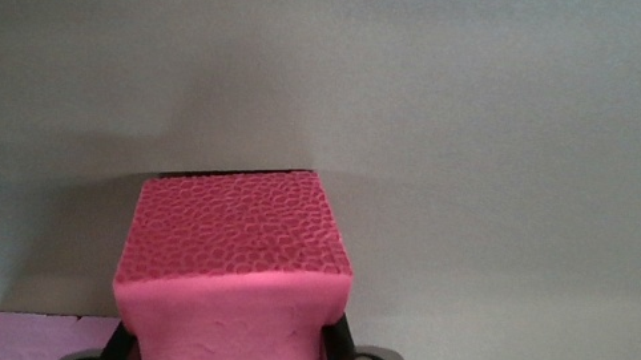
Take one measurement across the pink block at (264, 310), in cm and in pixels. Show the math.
Real size ≈ 5.5 cm
Edges: (120, 310), (342, 310)
Apparent size = 342 - 120 = 222 px
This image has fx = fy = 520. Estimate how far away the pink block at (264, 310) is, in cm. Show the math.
Depth = focal length · real size / apparent size = 520 · 5.5 / 222 = 12.9 cm
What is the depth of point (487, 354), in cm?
21.8
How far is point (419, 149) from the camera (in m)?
0.182
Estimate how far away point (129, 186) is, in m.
0.187
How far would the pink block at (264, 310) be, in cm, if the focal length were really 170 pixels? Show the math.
Depth = focal length · real size / apparent size = 170 · 5.5 / 222 = 4.2 cm
